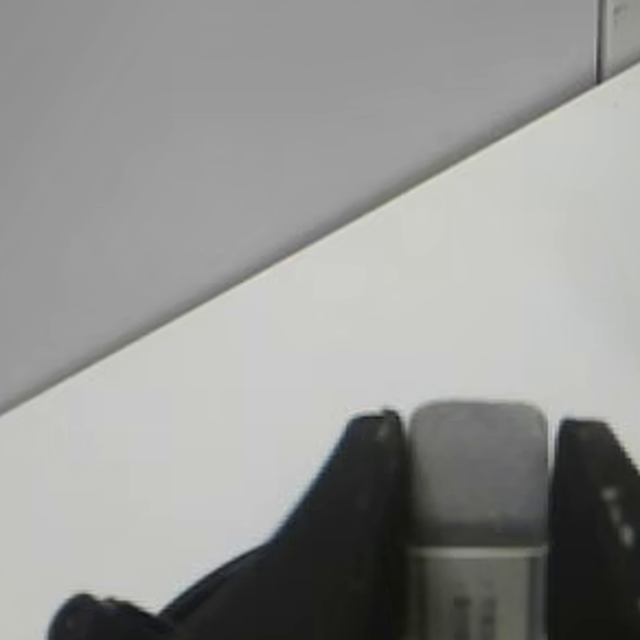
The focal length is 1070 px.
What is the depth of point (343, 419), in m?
0.296
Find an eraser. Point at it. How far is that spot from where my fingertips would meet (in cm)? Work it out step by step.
Where the fingertips would meet: at (478, 526), depth ≈ 12.0 cm
Eraser: at (476, 566), depth ≈ 10.5 cm
Ahead = object depth − fingertip depth = 10.5 − 12.0 = -1.5 cm
Right of the fingertips ≈ -0.1 cm
Down from the fingertips ≈ -0.1 cm
Distance = √(ahead² + right² + down²) = √((-1.5)² + (-0.1)² + (-0.1)²) = 1.5 cm
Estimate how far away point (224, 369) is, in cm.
31.1
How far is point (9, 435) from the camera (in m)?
0.301
